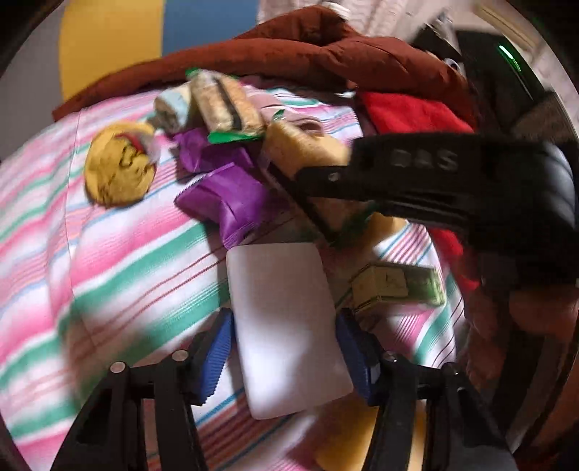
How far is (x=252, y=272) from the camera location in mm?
124

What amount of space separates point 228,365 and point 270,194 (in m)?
0.115

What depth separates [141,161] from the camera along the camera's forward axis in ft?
0.367

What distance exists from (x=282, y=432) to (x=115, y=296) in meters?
0.126

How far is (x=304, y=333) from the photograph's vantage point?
0.112 meters

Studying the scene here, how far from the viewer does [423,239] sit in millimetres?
189

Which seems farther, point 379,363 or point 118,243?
point 118,243

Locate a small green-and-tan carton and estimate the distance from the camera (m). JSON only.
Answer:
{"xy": [394, 286], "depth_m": 0.129}

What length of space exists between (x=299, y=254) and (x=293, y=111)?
0.438ft

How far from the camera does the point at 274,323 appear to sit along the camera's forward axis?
0.112m

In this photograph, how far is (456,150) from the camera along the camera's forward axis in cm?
4.3

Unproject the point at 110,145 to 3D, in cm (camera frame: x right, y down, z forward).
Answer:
(-11.4, -7.0, 9.9)

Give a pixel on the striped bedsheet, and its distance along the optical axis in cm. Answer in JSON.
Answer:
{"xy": [126, 260], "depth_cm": 11.7}

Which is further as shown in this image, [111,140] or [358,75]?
[358,75]

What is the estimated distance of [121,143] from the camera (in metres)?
0.099

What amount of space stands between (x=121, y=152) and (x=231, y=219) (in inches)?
3.37

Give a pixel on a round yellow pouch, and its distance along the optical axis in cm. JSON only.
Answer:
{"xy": [119, 169], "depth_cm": 10.3}

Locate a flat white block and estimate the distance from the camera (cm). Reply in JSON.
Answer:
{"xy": [286, 326], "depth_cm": 11.3}

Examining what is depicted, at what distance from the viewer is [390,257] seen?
177 mm

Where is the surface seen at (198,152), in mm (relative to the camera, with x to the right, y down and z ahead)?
(-66, -76, 148)

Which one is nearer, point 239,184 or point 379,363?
point 379,363
